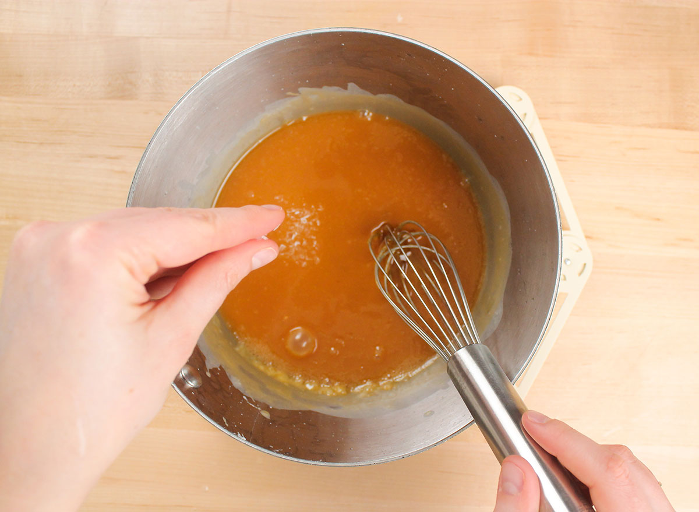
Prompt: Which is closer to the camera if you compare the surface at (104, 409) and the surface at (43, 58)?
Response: the surface at (104, 409)

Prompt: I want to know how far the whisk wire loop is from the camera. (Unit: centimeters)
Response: roughly 29.9 cm

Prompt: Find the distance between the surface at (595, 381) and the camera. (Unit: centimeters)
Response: roughly 33.2 cm

